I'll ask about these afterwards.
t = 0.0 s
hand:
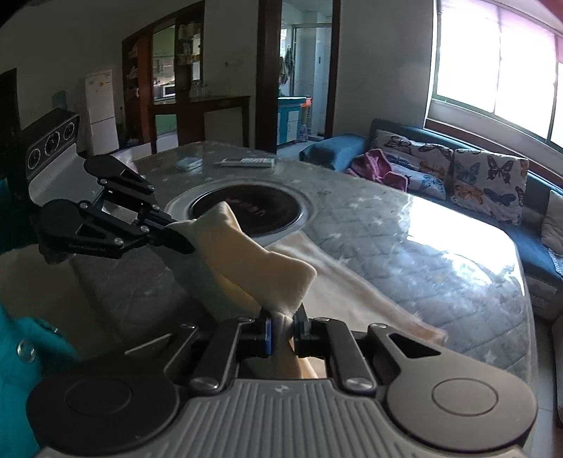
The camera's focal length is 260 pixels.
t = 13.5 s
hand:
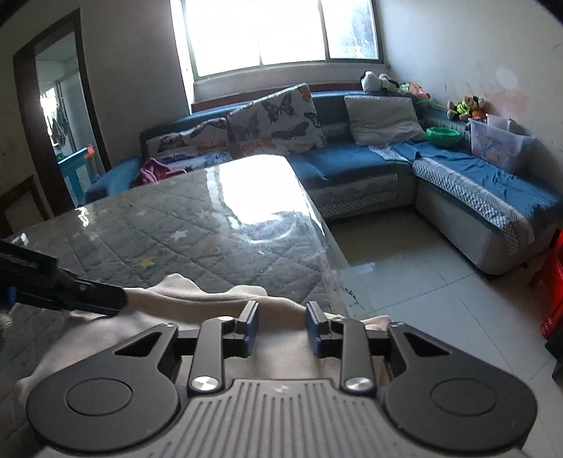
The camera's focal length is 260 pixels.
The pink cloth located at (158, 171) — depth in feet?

4.6

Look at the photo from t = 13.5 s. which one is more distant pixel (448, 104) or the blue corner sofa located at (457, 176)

pixel (448, 104)

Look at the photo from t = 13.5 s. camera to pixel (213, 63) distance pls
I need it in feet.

6.9

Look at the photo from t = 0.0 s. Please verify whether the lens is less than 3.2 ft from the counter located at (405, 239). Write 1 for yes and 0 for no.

1

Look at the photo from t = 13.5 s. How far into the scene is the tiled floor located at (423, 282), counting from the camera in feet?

3.4

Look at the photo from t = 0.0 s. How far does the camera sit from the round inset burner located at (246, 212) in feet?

1.8

